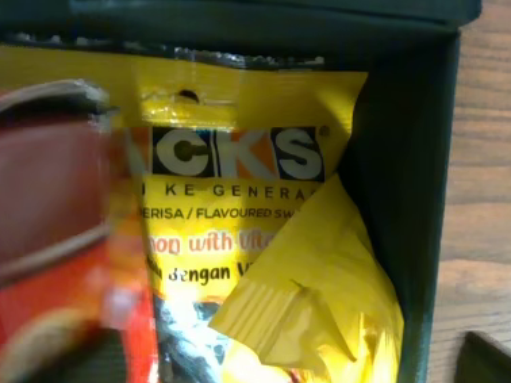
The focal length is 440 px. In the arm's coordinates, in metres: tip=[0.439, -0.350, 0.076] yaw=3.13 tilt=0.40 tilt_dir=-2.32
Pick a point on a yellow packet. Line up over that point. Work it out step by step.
Yellow packet: pixel (307, 317)
Spot straight below the gripper: (271, 335)
Gap right in the image ≈ 0.009 m
Gap up in the image ≈ 0.004 m
Image right, in the arm's axes = (cos(yaw), sin(yaw)) = (cos(3.13), sin(3.13)) = (-1.000, 0.012)
Image up, in the arm's axes = (-sin(yaw), cos(yaw)) = (-0.012, -1.000)
Move = gap right × image right + gap up × image up = 0.009 × (-1.000, 0.012) + 0.004 × (-0.012, -1.000) = (-0.009, -0.004) m
Goal = tip + move = (0.439, -0.350) + (-0.009, -0.004) = (0.430, -0.354) m
Length of the move = √((-0.009)² + (-0.004)²) = 0.010 m
Lined up to begin with (within 0.02 m)? 0.010 < 0.02, so yes
